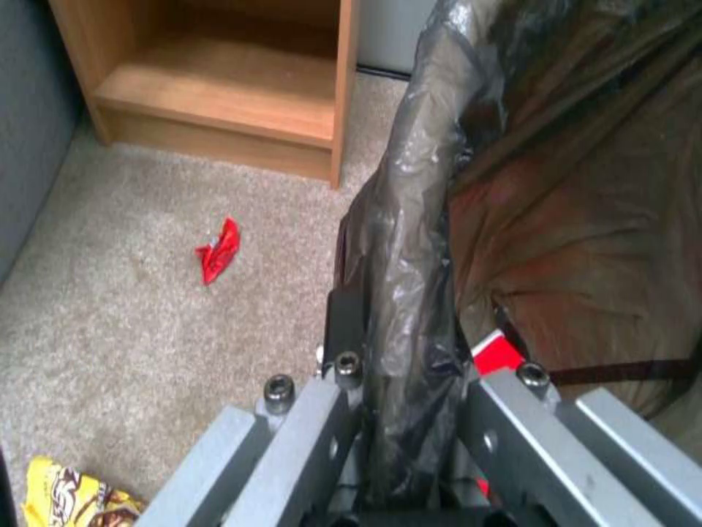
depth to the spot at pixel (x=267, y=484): 71 mm
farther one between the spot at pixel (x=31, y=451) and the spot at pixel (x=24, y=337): The spot at pixel (x=24, y=337)
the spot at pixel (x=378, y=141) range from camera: 662 mm
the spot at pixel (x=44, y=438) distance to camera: 369 mm
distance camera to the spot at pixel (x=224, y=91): 582 mm
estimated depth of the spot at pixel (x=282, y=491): 70 mm
